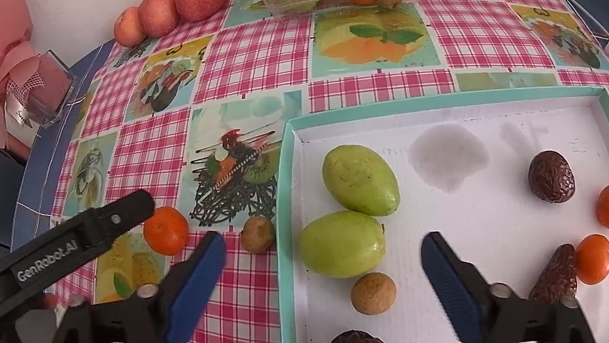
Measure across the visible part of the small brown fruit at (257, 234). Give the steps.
Actual size ≈ 2.7 cm
Opposite edges: (257, 215), (257, 254)
Apparent size = 254 − 215 = 39 px
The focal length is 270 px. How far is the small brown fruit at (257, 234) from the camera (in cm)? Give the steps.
Distance = focal length × actual size ÷ apparent size = 270 × 2.7 ÷ 39 = 18.7 cm
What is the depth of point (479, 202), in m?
0.166
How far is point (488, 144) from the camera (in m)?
0.180
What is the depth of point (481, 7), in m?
0.246
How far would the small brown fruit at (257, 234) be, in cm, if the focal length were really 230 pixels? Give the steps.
Distance = focal length × actual size ÷ apparent size = 230 × 2.7 ÷ 39 = 15.9 cm
